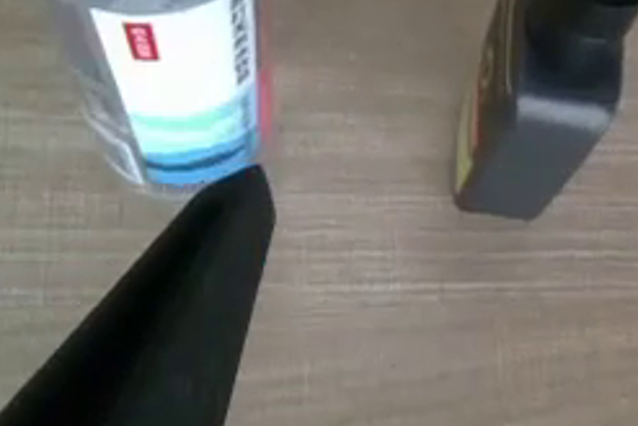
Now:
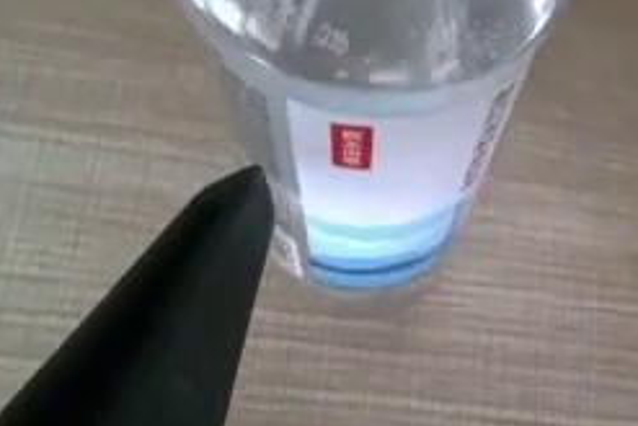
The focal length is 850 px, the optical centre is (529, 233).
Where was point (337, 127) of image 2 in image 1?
[127, 26]
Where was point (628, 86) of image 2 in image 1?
[404, 29]
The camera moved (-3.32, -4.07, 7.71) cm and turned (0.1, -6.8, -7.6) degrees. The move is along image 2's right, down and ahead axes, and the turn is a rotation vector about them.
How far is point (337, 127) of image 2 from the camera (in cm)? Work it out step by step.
Same point in image 1: (127, 26)
Lens distortion: small
Corrected for the turn = (127, 26) rotated by (-0.1, 6.8, 7.6) degrees = (273, -6)
Parallax in y = -6 - 127 = -133 px
Pixels from centre = -6 - 233 = -239 px
Depth = (focal length · move down - pixels from centre · move ahead) / parallax = (850 · (-4.07) - (-239) · 7.71) / (-133) = (-3459.5 - (-1842.69)) / (-133) = -1616.81 / (-133) = 12.2 cm
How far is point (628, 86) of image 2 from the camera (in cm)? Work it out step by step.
Same point in image 1: (404, 29)
Lens distortion: small
Corrected for the turn = (404, 29) rotated by (-0.1, 6.8, 7.6) degrees = (533, 24)
Parallax in x = 533 - 628 = -95 px
Pixels from centre = 533 - 529 = 4 px
Depth = (focal length · move right - pixels from centre · move ahead) / parallax = (850 · (-3.32) - 4 · 7.71) / (-95) = (-2822 - 30.84) / (-95) = -2852.84 / (-95) = 30.0 cm
